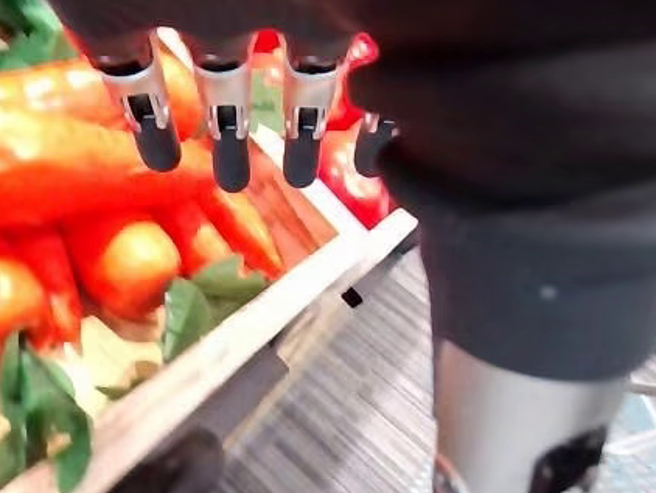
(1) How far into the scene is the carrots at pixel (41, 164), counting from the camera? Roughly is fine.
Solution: The camera is 17 cm from the carrots at pixel (41, 164).
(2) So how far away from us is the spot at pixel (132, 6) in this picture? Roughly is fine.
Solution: Looks like 8 cm.
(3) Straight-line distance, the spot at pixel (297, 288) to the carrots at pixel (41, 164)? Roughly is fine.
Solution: The distance is about 12 cm.
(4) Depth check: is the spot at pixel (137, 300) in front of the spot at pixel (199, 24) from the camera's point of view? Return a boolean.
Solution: False
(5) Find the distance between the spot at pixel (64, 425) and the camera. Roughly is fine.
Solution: It's 14 cm away.
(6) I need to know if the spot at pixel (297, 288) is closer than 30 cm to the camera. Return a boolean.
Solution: True
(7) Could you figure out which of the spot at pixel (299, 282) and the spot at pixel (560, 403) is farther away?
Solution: That's the spot at pixel (299, 282).
